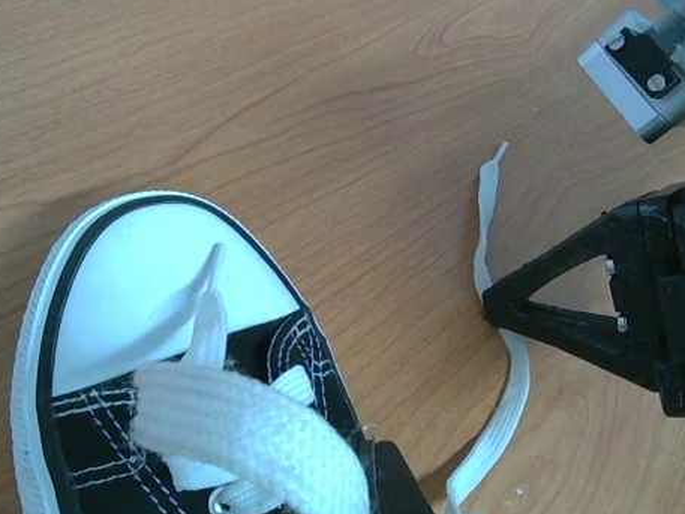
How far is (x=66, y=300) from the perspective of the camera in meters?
0.154

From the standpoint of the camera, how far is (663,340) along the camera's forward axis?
0.609 feet

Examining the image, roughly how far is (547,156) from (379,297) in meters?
0.160

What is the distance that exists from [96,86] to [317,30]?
0.120 metres

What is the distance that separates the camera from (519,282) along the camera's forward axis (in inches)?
9.30

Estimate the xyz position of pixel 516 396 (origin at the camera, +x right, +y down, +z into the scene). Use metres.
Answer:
(0.073, 0.059, 0.244)

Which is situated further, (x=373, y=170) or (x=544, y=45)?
(x=544, y=45)

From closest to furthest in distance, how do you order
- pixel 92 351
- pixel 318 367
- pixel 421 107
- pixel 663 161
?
pixel 92 351 → pixel 318 367 → pixel 421 107 → pixel 663 161

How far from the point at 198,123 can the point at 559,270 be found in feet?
0.512

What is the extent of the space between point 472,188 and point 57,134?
18.8 centimetres

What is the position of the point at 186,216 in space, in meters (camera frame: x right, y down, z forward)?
(-0.046, -0.012, 0.174)

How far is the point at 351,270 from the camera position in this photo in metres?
0.241

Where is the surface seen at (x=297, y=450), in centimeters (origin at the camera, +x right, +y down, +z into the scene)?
(-0.6, 2.5, 7.5)

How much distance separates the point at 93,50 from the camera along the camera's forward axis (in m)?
0.241

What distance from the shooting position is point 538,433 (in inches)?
9.52

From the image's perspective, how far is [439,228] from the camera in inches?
10.76

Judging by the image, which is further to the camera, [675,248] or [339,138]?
[339,138]

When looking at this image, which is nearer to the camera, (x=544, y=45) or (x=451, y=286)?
(x=451, y=286)

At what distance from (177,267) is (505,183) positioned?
0.656ft

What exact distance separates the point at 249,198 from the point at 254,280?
7.2cm

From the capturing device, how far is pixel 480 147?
1.034 ft

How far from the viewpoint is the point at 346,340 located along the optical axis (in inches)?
8.85

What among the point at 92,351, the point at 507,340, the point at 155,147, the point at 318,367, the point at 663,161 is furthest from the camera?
the point at 663,161
